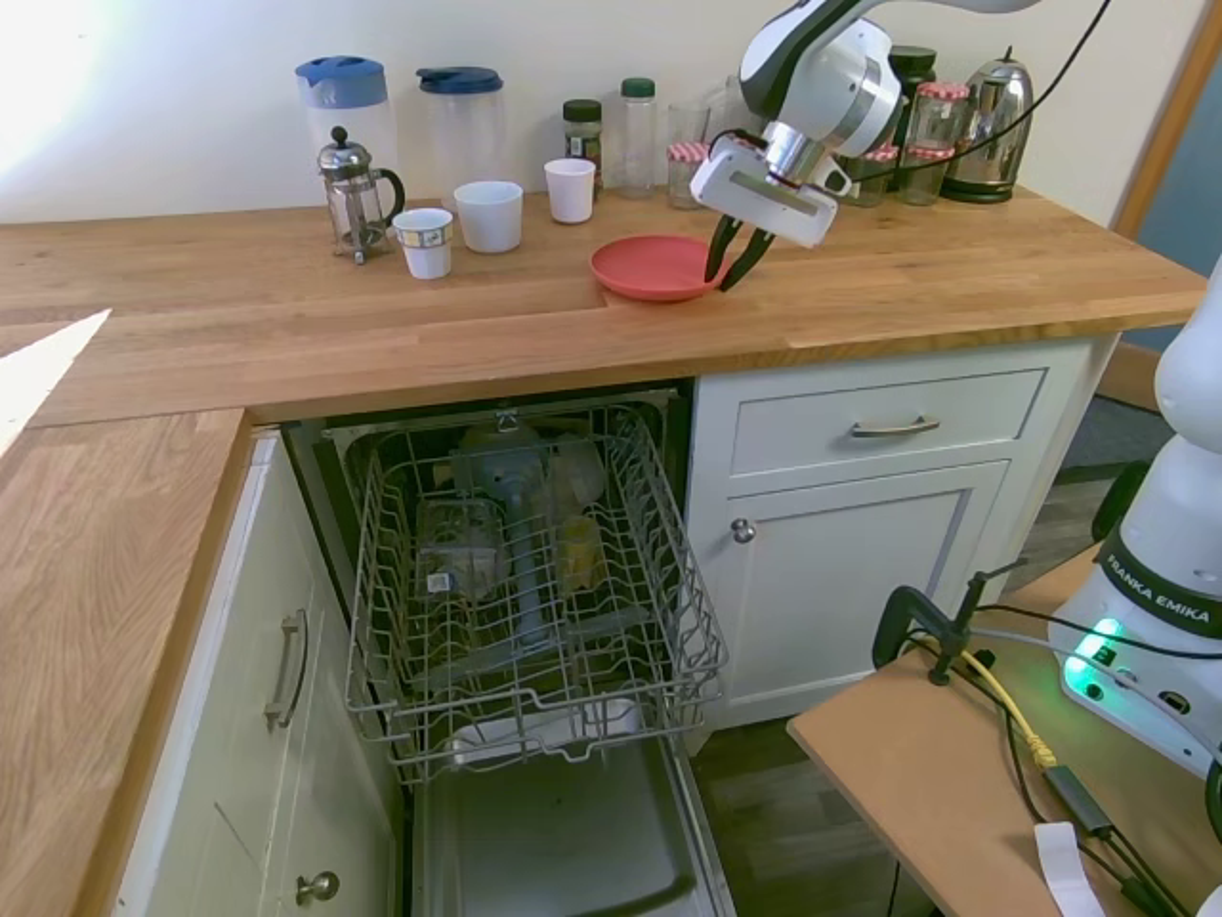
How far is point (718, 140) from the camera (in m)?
0.892
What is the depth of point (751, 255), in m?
0.998
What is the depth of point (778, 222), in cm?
96.5
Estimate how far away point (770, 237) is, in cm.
98.6
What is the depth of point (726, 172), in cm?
90.6
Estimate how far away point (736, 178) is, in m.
0.916
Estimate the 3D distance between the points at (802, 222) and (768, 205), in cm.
5.9
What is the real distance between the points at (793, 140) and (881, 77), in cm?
13.0
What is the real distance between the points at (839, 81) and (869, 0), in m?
0.100
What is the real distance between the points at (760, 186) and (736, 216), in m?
0.048
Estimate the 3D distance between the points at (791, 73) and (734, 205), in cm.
20.3
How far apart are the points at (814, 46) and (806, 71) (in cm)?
2.9
